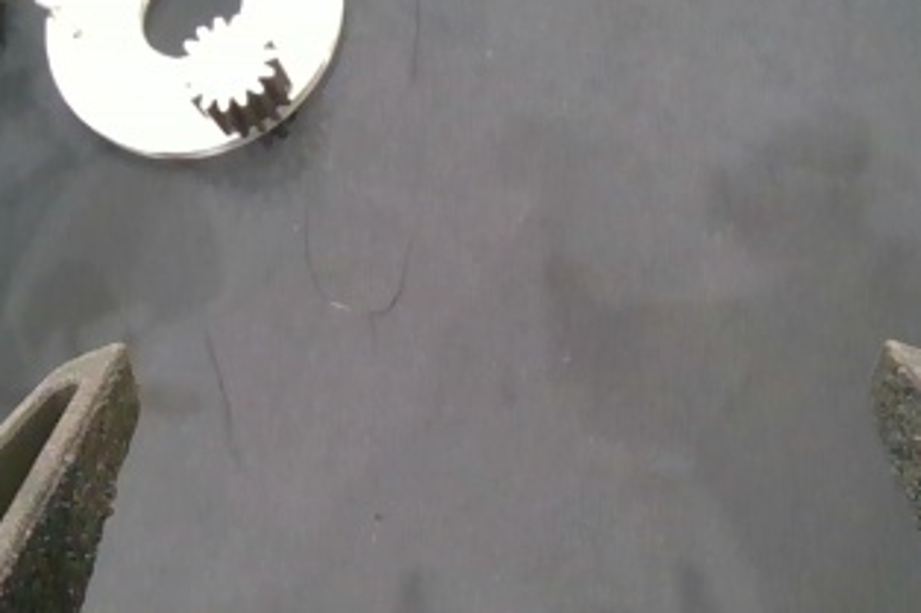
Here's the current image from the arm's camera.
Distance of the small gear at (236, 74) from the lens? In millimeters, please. 381 millimeters
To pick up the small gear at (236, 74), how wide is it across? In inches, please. 1.4 inches
